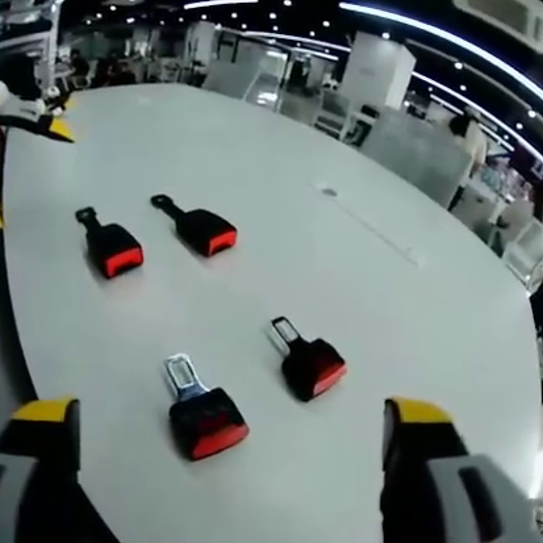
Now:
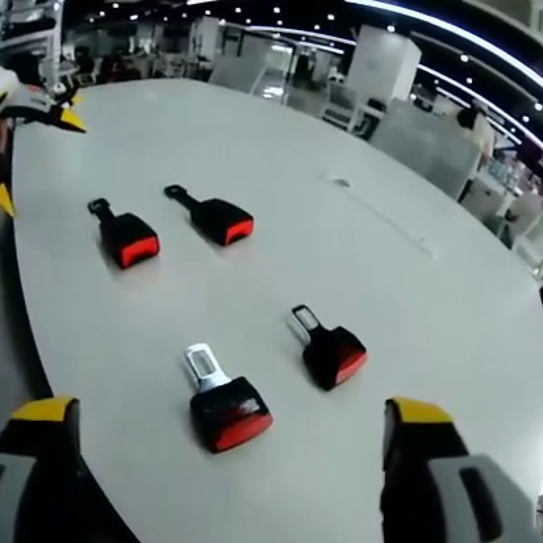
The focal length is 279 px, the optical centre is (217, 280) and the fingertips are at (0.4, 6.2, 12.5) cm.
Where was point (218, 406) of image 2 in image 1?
[195, 415]
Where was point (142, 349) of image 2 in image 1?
[125, 358]
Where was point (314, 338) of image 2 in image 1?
[294, 350]
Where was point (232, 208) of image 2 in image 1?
[216, 219]
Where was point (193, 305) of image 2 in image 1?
[176, 316]
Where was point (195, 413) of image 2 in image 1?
[174, 422]
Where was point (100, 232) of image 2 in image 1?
[87, 241]
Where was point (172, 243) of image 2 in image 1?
[157, 254]
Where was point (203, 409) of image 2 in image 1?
[181, 418]
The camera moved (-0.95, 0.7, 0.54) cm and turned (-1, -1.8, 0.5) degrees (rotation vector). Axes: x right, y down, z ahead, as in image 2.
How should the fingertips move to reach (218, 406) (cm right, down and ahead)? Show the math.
In image 1: (195, 415)
Lens distortion: too large to triangulate
Depth: about 18.2 cm
Right of the camera: about 0.0 cm
Down from the camera: about 8.9 cm
Offset = (right, down, depth) - fingertips = (0.0, 8.9, 18.2) - (0.4, 6.2, 12.5) = (-0.4, 2.7, 5.7) cm
Would closing now pinch that exact spot? no
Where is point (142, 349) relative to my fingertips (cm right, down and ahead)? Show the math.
In image 1: (125, 358)
Lens distortion: small
With the camera's turn undone = (125, 358) rotated by (1, 1.8, -0.5) degrees = (136, 353)
Shift in x = 136 - 142 = -6 px, too small to triangulate
Depth: about 22.8 cm
Right of the camera: about -6.4 cm
Down from the camera: about 5.9 cm
Offset = (right, down, depth) - fingertips = (-6.4, 5.9, 22.8) - (0.4, 6.2, 12.5) = (-6.8, -0.3, 10.3) cm
Would closing now pinch that exact spot? no
